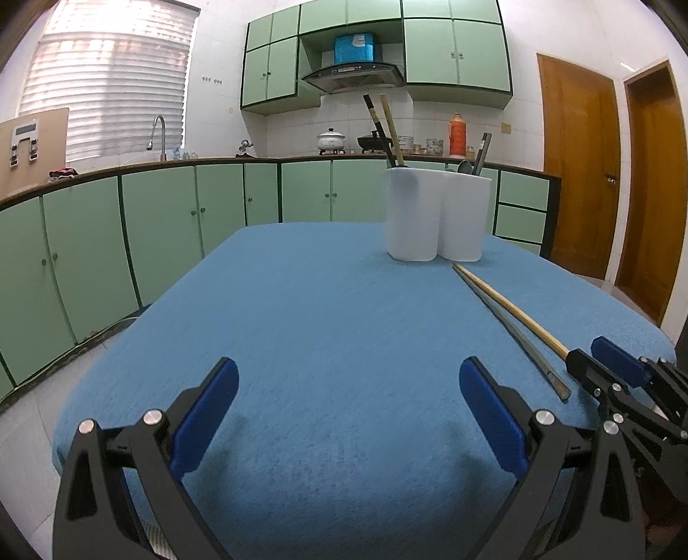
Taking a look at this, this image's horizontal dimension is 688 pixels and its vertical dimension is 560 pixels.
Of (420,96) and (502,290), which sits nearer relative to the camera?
(502,290)

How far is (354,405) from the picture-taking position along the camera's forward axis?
12.9 centimetres

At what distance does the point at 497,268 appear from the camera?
0.336 m

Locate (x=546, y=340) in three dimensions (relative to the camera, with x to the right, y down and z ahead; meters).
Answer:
(0.154, 0.046, 0.165)

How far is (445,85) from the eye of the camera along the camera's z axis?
1489 millimetres

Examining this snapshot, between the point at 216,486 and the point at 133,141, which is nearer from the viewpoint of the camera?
the point at 216,486

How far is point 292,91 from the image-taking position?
1891 mm

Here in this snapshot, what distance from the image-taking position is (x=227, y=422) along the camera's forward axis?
11.4 centimetres

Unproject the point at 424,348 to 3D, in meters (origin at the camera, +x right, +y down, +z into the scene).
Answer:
(0.053, 0.045, 0.175)

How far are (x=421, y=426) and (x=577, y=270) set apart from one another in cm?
277.5

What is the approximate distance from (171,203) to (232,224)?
1.703ft

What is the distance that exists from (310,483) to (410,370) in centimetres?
8.9

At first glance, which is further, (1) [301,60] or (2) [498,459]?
(1) [301,60]

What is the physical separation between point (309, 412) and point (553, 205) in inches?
77.97

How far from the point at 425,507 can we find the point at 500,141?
8.178ft

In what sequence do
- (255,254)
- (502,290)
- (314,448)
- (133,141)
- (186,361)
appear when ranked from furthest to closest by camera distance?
(133,141)
(255,254)
(502,290)
(186,361)
(314,448)

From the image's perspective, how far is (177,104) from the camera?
1.484 meters

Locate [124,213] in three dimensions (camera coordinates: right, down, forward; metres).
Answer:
(-1.036, -0.321, 0.963)

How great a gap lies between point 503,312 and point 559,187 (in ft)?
5.985

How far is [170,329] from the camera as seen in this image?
0.190 m

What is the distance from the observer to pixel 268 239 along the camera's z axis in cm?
46.2

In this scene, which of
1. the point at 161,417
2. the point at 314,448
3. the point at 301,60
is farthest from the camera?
the point at 301,60

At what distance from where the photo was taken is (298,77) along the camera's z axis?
184.9 centimetres
